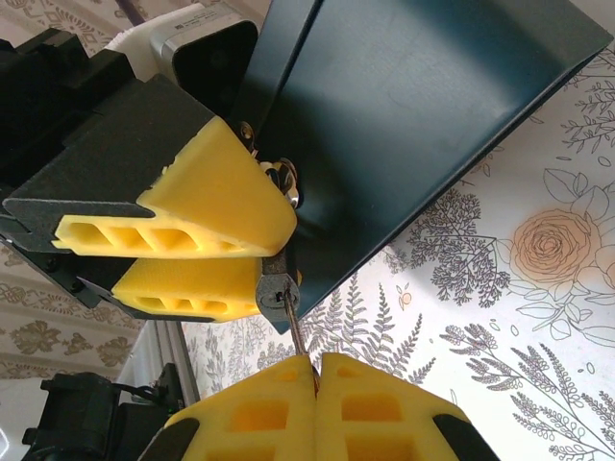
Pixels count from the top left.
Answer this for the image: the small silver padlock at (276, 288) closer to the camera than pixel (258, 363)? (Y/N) Y
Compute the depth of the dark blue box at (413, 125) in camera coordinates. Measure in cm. 9.9 centimetres
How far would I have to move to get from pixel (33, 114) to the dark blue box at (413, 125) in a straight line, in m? 0.109 metres
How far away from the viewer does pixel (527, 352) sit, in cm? 17.9 centimetres
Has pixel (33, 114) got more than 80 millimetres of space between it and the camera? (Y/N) Y
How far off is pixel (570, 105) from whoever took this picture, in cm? 20.5 centimetres
